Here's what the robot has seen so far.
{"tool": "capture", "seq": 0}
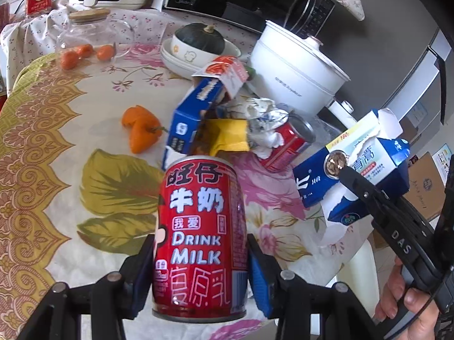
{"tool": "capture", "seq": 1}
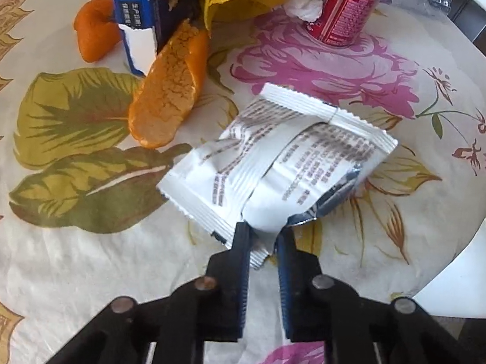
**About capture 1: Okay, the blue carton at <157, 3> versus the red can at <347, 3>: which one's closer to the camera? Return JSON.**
{"estimate": "blue carton"}

